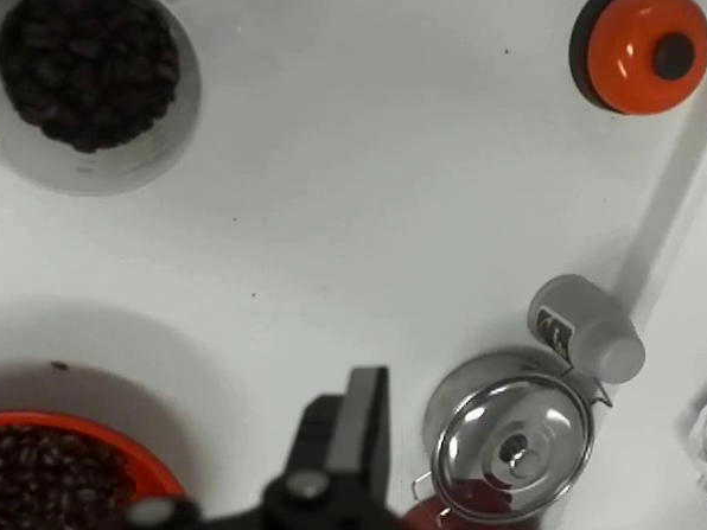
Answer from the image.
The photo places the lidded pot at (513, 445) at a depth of 0.491 m.
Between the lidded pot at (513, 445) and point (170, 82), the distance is 0.267 m.
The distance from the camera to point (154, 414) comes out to 0.482 m.
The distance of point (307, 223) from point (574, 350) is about 0.160 m.
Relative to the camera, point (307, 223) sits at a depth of 0.455 m.
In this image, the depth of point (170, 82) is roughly 0.407 m.
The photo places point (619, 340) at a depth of 0.458 m.
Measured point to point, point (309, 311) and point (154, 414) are 0.100 m apart.
